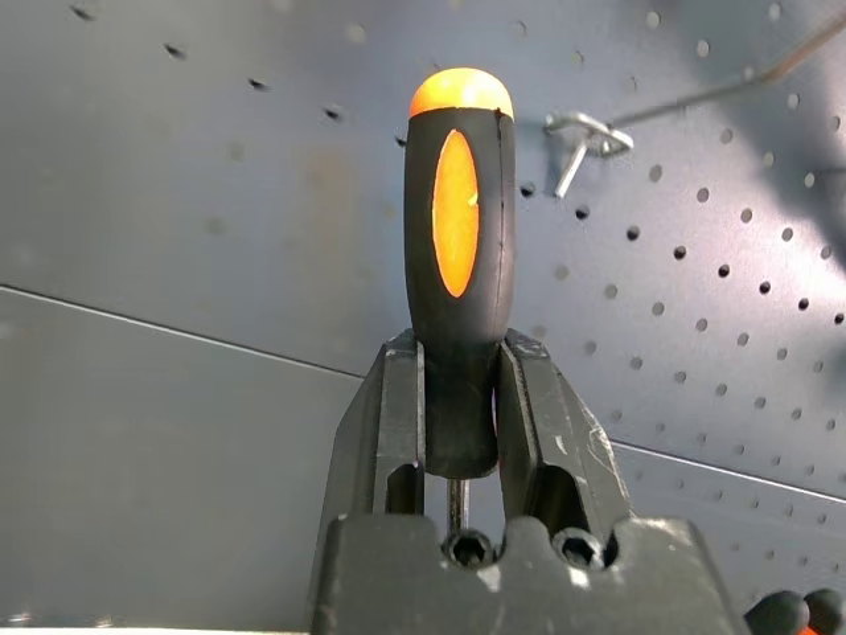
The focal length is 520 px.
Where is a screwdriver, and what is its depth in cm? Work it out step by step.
Location: (459, 263)
Endpoints: (457, 68), (461, 478)
Span in pixels = √((461 - 457)² + (478 - 68)²) = 410 px
Physical span ≈ 8.9 cm
Distance from the camera = focal length × physical span / span in pixels = 520 × 8.9 / 410 = 11.3 cm
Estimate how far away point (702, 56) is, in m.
0.201
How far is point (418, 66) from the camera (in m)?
0.174
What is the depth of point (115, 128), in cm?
15.9
